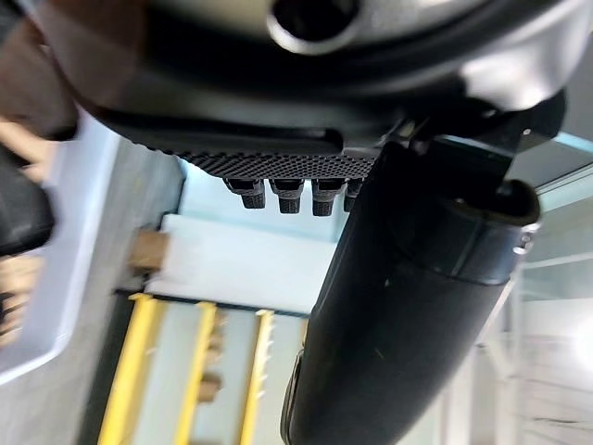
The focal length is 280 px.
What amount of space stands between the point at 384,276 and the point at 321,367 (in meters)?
0.03

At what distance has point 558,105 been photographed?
0.05 meters

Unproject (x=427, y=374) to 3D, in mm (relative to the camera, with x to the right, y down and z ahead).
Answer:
(27, 31, 65)

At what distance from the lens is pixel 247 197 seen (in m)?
0.15

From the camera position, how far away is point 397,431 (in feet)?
0.25

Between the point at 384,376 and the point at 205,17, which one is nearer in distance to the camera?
the point at 205,17

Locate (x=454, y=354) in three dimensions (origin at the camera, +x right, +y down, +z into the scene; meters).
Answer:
(0.032, 0.026, 0.062)

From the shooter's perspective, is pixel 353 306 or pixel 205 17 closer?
pixel 205 17

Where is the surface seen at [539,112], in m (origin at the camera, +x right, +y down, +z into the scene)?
(0.040, -0.021, 0.048)

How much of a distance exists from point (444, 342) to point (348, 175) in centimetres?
6.2

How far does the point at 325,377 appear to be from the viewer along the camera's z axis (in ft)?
0.24

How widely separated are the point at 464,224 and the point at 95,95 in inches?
2.79

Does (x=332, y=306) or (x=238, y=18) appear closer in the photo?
(x=238, y=18)

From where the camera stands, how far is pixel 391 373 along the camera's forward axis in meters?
0.07

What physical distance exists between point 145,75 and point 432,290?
0.06m

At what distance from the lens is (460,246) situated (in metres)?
0.05

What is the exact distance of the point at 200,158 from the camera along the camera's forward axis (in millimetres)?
78

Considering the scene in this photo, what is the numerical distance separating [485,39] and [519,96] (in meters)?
0.01

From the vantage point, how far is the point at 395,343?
0.06 metres

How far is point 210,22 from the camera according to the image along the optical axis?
3.8 centimetres
